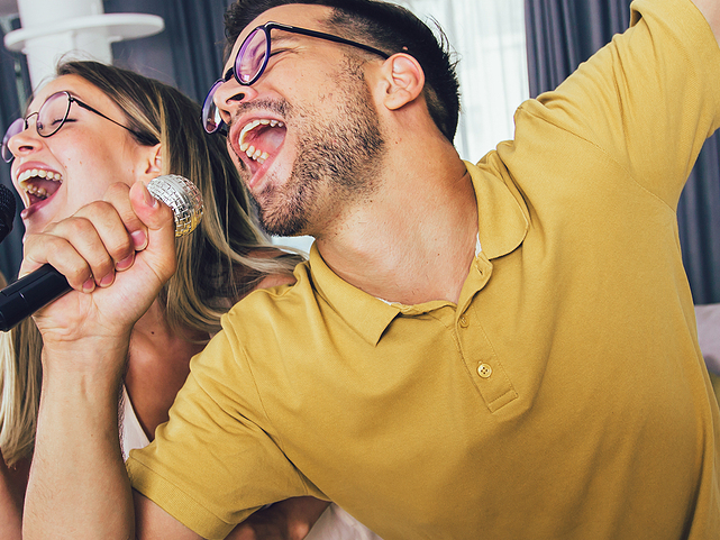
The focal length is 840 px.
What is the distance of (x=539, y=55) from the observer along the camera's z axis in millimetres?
4784

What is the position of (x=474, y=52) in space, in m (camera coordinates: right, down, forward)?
(0.68, -1.34, 5.18)

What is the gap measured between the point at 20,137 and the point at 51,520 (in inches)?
28.9

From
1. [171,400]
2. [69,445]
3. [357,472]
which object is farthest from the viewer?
[171,400]

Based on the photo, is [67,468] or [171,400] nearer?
[67,468]

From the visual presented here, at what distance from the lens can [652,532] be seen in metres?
1.05

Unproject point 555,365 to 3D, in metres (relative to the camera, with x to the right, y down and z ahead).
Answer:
(0.22, 0.11, 1.00)

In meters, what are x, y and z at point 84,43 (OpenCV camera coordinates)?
(-1.45, -1.18, 4.27)

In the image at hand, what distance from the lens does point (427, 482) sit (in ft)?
3.35

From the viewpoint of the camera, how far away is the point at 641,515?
1043 mm

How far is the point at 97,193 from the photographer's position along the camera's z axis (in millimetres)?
1365

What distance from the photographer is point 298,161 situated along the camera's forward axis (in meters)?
1.12

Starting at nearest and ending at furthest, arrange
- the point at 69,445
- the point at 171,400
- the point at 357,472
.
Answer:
the point at 69,445 < the point at 357,472 < the point at 171,400

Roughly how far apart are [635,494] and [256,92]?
0.71 metres

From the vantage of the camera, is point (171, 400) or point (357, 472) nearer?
point (357, 472)

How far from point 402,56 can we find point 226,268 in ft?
1.72

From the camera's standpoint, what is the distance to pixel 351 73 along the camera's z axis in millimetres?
1170

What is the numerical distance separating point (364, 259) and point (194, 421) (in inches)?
12.1

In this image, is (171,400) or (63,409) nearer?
(63,409)

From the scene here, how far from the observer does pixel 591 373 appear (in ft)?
3.27

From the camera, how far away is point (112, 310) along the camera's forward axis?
2.97 ft

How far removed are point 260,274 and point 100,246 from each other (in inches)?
24.4

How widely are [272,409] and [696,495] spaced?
54 centimetres
